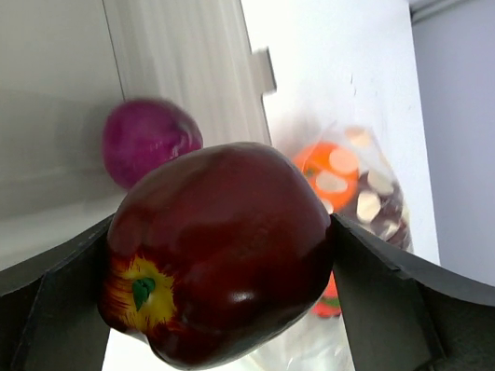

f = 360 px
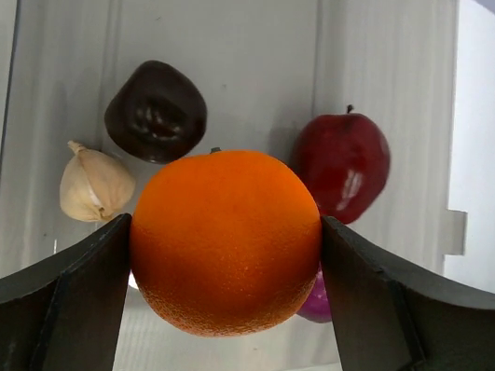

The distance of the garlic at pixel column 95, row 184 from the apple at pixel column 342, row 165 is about 7 inches.
